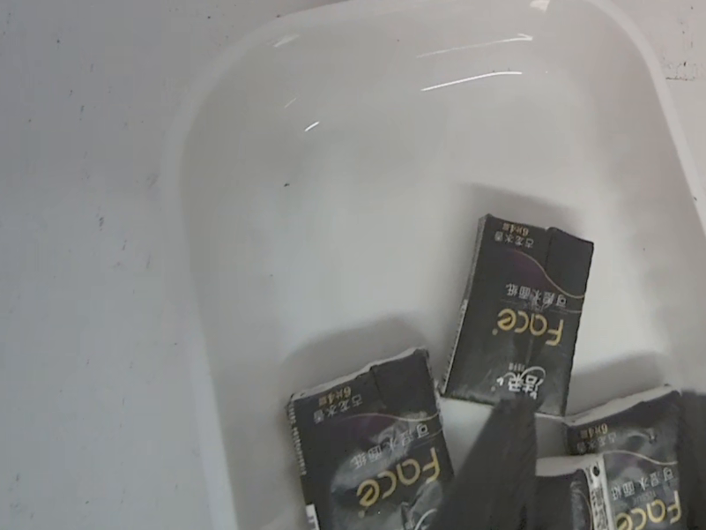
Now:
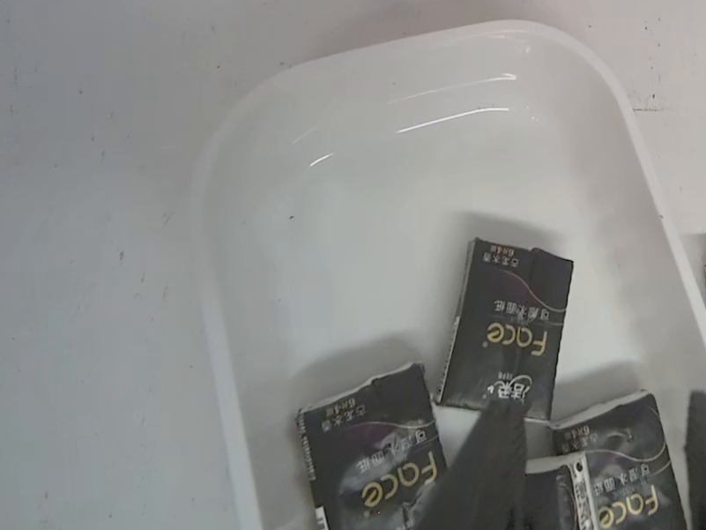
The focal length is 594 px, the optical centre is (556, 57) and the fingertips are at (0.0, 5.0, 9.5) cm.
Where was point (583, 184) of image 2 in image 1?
[606, 158]
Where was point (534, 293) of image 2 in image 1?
[550, 277]
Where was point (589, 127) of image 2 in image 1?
[614, 95]
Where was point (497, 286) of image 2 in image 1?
[509, 268]
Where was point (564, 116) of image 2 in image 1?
[586, 83]
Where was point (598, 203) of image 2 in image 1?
[622, 180]
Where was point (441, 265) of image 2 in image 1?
[449, 242]
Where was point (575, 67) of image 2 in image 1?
[601, 27]
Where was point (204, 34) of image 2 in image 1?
out of view
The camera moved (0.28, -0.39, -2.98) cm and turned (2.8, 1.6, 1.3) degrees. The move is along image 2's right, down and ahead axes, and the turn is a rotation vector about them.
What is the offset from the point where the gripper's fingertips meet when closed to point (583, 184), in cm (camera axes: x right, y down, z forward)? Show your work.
Same point in image 1: (606, 158)
Lens distortion: small
Corrected for the turn = (606, 158) rotated by (-2.8, -1.6, -1.3) degrees = (592, 187)
Disparity in x = 592 − 583 = 9 px, too small to triangulate
Depth ≈ 29.9 cm
Right of the camera ≈ 1.3 cm
Down from the camera ≈ 6.0 cm
Offset = (right, down, depth) − fingertips = (1.3, 6.0, 29.9) − (0.0, 5.0, 9.5) = (1.3, 1.0, 20.4) cm
Between the fingers? no
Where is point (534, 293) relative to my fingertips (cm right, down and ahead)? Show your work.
Same point in image 1: (550, 277)
Lens distortion: small, but non-square pixels can throw off triangulation
Depth ≈ 26.1 cm
Right of the camera ≈ -1.0 cm
Down from the camera ≈ 9.7 cm
Offset = (right, down, depth) − fingertips = (-1.0, 9.7, 26.1) − (0.0, 5.0, 9.5) = (-1.0, 4.7, 16.6) cm
Between the fingers? no
